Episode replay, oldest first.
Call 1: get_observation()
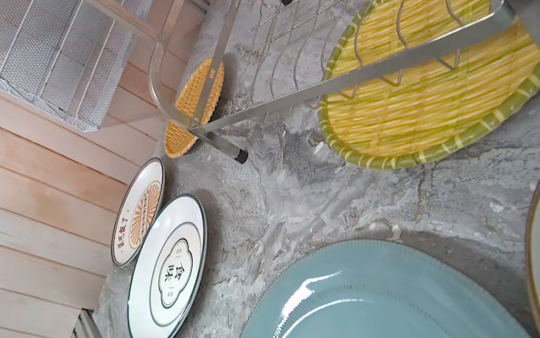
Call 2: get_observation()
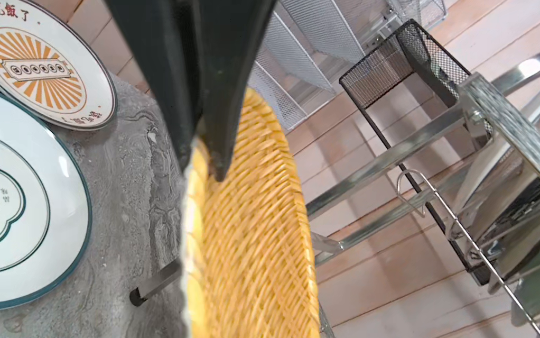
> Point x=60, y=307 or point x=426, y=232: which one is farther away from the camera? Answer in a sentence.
Of the pair point x=60, y=307 and point x=426, y=232, the one farther out is point x=426, y=232.
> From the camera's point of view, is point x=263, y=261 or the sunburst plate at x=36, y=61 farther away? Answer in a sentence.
Between point x=263, y=261 and the sunburst plate at x=36, y=61, the one that lies farther from the camera is the sunburst plate at x=36, y=61.
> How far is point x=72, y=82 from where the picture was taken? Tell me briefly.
In camera coordinates, point x=72, y=82 has a depth of 17.1 in.
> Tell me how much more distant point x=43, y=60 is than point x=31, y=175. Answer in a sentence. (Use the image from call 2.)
The depth offset of point x=43, y=60 relative to point x=31, y=175 is 4.3 in.
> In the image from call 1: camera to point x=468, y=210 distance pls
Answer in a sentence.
Seen from the camera, point x=468, y=210 lies at a depth of 9.4 in.
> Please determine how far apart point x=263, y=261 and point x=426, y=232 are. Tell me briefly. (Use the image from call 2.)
As the crow flies, point x=263, y=261 to point x=426, y=232 is 19.8 in.
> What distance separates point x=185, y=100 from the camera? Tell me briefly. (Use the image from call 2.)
In camera coordinates, point x=185, y=100 has a depth of 4.4 in.
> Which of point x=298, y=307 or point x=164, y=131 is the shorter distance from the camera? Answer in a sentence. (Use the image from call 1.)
Between point x=298, y=307 and point x=164, y=131, the lens is nearest to point x=298, y=307.
